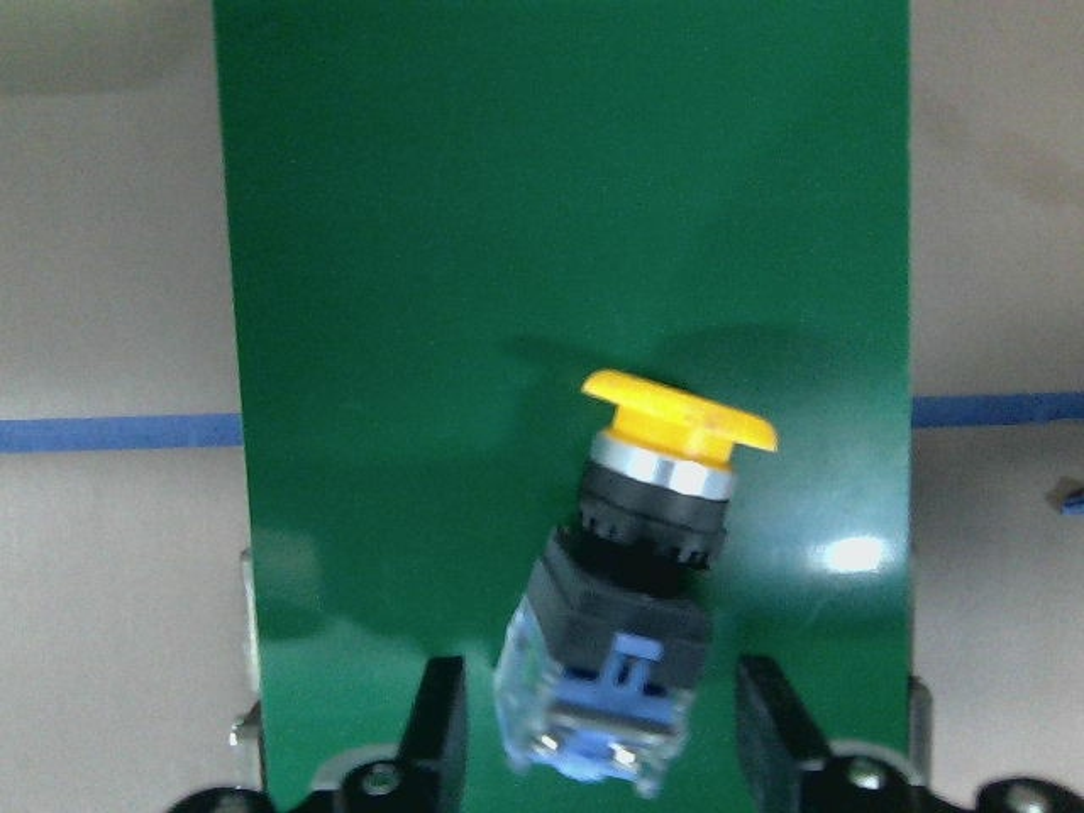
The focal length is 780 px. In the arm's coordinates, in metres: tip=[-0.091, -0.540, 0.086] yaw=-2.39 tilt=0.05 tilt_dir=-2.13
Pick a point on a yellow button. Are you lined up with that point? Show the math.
Yellow button: pixel (637, 593)
Spot straight below the gripper: (607, 690)
Offset right in the picture ~ 0.006 m
Offset up in the picture ~ 0.022 m
Picture right, in the arm's axes = (cos(yaw), sin(yaw)) = (cos(-2.39), sin(-2.39)) = (-0.731, -0.683)
Picture up, in the arm's axes = (-sin(yaw), cos(yaw)) = (0.683, -0.731)
Move = offset right * picture right + offset up * picture up = 0.006 * (-0.731, -0.683) + 0.022 * (0.683, -0.731) = (0.011, -0.020) m
New position = tip + move = (-0.091, -0.540) + (0.011, -0.020) = (-0.080, -0.560) m
Distance to move = sqrt(0.011**2 + (-0.020)**2) = 0.023 m
Lined up (within 0.02 m)? 0.023 >= 0.02, so no
